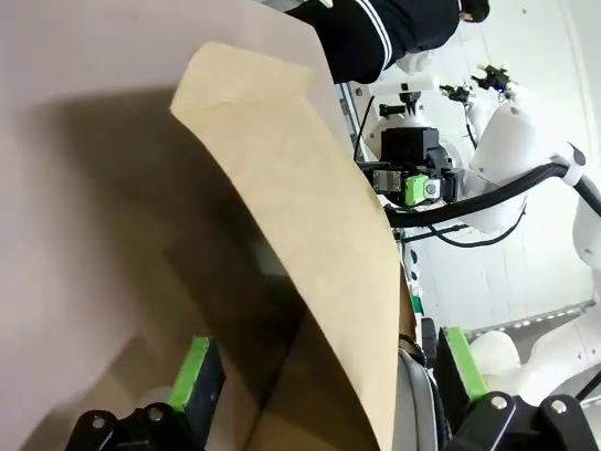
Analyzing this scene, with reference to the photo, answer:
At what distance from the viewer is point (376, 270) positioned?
9.12 inches

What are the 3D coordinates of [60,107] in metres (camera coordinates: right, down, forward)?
(-0.098, -0.048, 0.138)

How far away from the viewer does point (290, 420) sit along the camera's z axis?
8.53 inches

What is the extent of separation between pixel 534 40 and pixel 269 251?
127.21 inches

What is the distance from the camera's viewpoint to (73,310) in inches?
5.05

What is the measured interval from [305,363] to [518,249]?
140.64 inches

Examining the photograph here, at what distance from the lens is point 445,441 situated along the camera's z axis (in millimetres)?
285

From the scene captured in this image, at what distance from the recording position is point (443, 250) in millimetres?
3398

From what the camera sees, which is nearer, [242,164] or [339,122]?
[242,164]

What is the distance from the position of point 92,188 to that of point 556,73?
3.433 metres

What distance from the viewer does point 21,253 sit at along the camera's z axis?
0.112 m

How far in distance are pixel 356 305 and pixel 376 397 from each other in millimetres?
42

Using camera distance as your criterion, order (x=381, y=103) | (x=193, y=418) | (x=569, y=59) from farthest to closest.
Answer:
(x=569, y=59) → (x=381, y=103) → (x=193, y=418)

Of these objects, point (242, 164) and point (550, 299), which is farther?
point (550, 299)

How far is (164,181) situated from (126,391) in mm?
107

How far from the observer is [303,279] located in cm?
13.8

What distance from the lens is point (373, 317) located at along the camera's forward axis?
0.631 ft

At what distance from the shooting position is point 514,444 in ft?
0.276

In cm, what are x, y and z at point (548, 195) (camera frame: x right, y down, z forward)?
(212.8, -25.3, 298.8)

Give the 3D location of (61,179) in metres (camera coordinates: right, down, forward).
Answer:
(-0.092, -0.017, 0.135)

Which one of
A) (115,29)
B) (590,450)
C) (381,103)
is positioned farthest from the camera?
(381,103)

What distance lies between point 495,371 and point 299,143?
2.344ft

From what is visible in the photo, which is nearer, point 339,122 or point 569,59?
point 339,122
